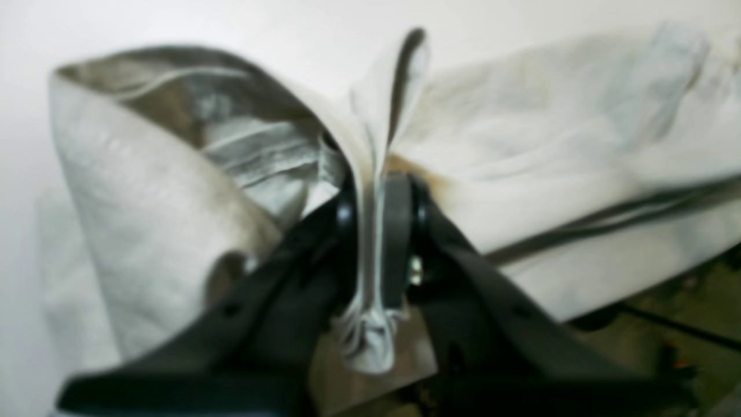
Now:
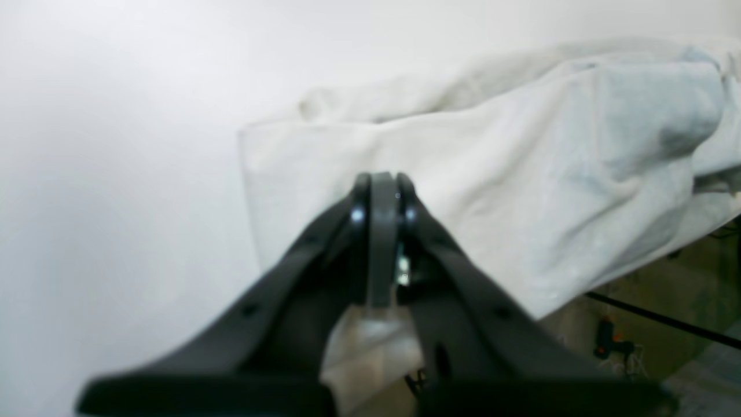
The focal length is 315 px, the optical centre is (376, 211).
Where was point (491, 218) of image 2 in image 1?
hidden
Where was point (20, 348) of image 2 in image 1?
out of view
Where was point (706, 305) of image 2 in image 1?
out of view
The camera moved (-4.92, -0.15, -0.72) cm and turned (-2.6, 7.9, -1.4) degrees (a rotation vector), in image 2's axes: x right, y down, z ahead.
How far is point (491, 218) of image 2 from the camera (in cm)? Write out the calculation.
In image 1: hidden, so can't triangulate
Depth ≈ 16.1 cm
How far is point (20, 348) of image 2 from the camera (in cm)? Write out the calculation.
In image 1: out of view, so can't triangulate
Depth ≈ 12.4 cm
